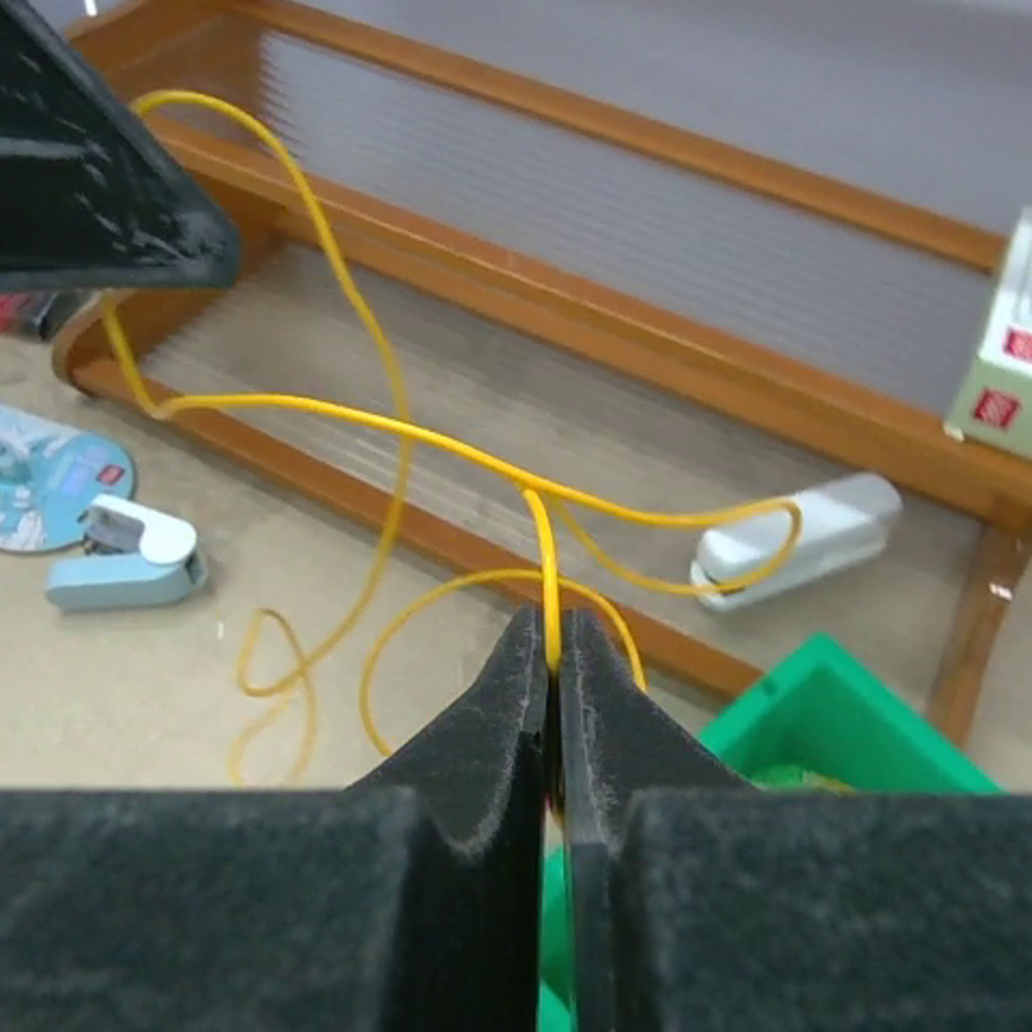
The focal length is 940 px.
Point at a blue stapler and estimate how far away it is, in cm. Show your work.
Location: (138, 568)
Endpoints: (122, 500), (128, 608)
Size in the image = sqrt((128 - 122)^2 + (608 - 500)^2) = 108 px
True size ≈ 5.2 cm
Distance from the camera = focal length * true size / size in the image = 940 * 5.2 / 108 = 45.3 cm
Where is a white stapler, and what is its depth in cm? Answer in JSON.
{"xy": [846, 506], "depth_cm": 43.7}
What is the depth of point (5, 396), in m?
0.518
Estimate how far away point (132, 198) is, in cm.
17.0
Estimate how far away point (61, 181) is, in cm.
16.2
